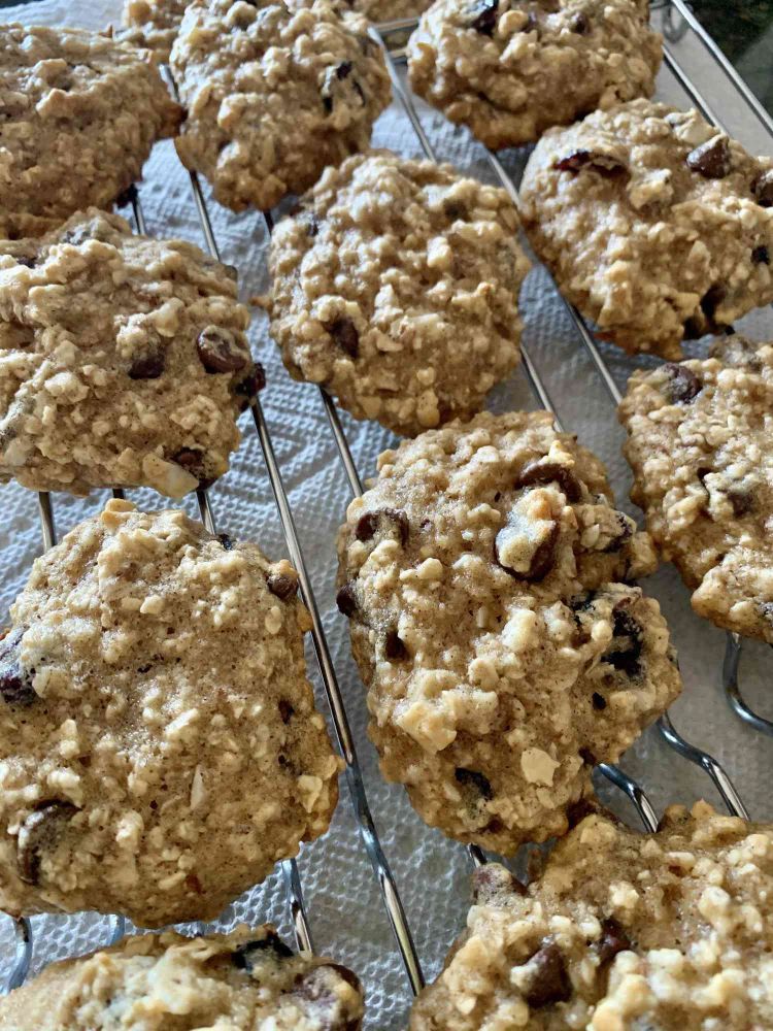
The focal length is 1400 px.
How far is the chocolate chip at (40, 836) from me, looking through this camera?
~0.195 meters
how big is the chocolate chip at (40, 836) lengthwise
~0.012 meters
